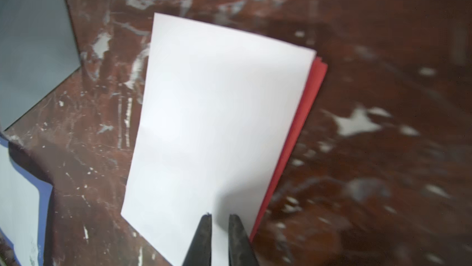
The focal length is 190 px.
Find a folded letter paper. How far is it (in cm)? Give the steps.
Location: (218, 121)
Edge pixels: (188, 247), (242, 31)
Size in the image = √((242 − 188)² + (247 − 31)²) = 223 px
Physical size ≈ 11.5 cm
Depth = focal length × physical size ÷ size in the image = 190 × 11.5 ÷ 223 = 9.8 cm
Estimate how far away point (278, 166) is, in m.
0.082
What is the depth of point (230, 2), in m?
0.086
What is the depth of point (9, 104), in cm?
23.1
